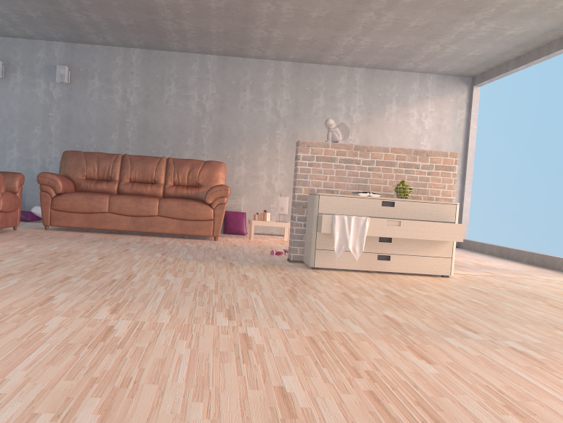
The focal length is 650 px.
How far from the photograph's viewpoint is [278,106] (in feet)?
30.2

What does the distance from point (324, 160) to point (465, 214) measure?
4493mm

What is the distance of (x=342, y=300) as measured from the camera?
3.67 m

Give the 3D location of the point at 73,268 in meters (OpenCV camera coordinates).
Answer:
(-1.35, 0.37, 4.17)

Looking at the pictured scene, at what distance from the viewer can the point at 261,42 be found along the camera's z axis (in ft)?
26.8

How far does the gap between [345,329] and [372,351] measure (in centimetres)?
40

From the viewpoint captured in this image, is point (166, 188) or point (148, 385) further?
point (166, 188)

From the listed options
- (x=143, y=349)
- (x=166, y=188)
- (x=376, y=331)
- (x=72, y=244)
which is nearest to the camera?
(x=143, y=349)

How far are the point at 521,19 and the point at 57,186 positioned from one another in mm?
5205

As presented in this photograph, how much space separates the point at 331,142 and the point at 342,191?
0.43 meters

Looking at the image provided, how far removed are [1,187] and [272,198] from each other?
3951 millimetres

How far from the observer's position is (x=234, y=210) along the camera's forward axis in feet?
29.6

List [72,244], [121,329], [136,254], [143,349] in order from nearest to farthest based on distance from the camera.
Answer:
[143,349]
[121,329]
[136,254]
[72,244]

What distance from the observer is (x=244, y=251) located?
6372mm

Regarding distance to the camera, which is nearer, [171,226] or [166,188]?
[171,226]

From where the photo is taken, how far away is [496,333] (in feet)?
9.83

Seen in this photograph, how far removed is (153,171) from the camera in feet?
26.3

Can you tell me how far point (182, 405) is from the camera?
1.67m

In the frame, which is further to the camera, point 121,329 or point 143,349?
point 121,329

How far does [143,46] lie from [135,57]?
25 cm

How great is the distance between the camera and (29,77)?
885 centimetres

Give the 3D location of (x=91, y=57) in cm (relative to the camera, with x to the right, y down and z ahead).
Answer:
(-263, -212, 892)

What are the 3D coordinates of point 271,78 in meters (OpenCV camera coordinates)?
(-0.15, -1.88, 9.18)
